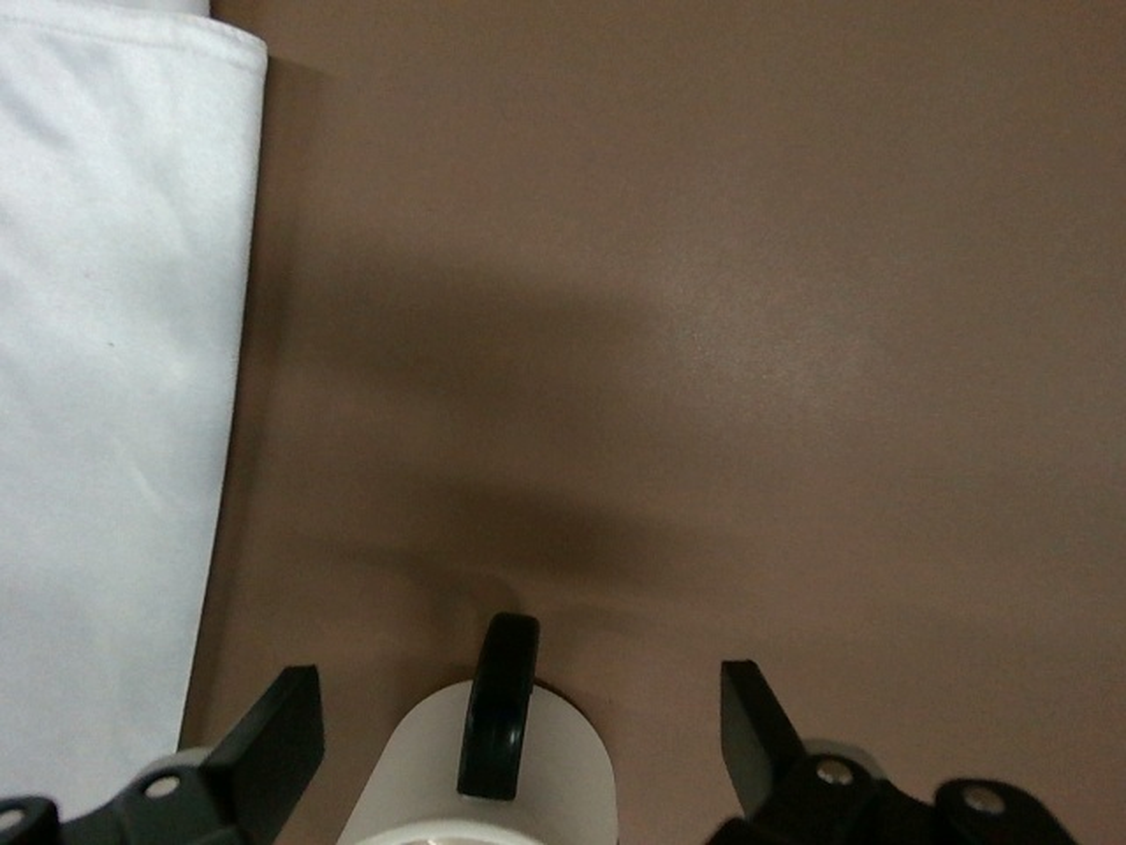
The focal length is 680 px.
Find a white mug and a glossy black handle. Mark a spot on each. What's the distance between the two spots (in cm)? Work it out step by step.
White mug: pixel (484, 786), depth ≈ 18.1 cm
Glossy black handle: pixel (498, 724), depth ≈ 18.7 cm
Difference in the image plane ≈ 1.5 cm
Depth difference = 18.7 - 18.1 = 0.6 cm
Total distance = sqrt(difference in the image plane^2 + depth difference^2) = sqrt(1.5^2 + 0.6^2) = 1.6 cm
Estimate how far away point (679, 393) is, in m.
0.24
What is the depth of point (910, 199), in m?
0.22
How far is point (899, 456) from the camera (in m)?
0.24
